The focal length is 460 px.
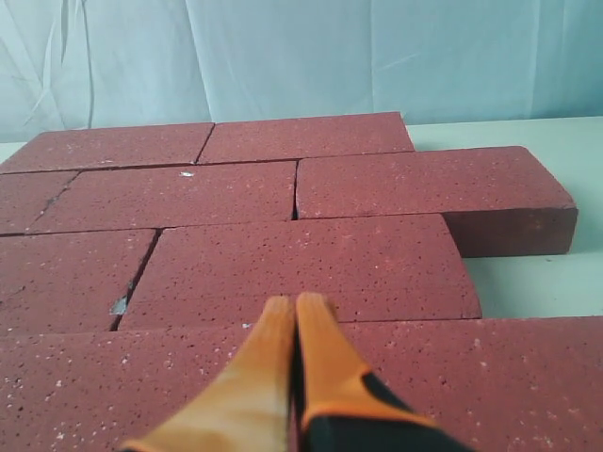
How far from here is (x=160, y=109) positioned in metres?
0.725

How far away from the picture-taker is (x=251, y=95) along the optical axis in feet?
2.292

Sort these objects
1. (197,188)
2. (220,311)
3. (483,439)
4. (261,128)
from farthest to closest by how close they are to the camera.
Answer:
(261,128), (197,188), (220,311), (483,439)

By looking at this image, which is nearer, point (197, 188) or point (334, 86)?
point (197, 188)

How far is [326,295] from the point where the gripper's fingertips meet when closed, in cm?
20.2

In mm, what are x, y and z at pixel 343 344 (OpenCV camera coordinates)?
(8, 27, 90)

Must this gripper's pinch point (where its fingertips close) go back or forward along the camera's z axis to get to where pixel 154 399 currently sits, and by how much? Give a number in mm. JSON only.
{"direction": "forward", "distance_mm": 138}

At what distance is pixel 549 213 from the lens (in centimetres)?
39.2

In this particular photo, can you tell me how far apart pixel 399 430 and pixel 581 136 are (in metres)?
0.660

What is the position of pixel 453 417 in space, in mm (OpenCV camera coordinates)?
(78, 108, 239)

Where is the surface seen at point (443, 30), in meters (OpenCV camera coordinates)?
(0.192, -0.235, 0.627)

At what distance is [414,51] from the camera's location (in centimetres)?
64.4

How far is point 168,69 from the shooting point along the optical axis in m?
0.691

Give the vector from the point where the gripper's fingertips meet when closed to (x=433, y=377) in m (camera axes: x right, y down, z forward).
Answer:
(0.075, 0.063, 0.139)

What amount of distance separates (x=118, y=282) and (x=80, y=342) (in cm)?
6.0

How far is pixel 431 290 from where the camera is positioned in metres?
0.316

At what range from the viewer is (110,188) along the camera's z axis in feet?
1.567

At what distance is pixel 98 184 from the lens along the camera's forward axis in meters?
0.488

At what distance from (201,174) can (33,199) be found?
16.7cm

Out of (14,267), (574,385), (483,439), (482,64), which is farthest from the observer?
(482,64)

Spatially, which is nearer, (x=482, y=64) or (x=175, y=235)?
(x=175, y=235)

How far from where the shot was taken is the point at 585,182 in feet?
1.687

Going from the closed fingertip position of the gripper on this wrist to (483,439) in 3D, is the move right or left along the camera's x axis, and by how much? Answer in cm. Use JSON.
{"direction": "right", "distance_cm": 9.0}

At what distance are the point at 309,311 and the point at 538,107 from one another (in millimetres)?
678

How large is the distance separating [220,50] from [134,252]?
39.0 cm

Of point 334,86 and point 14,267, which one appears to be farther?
point 334,86
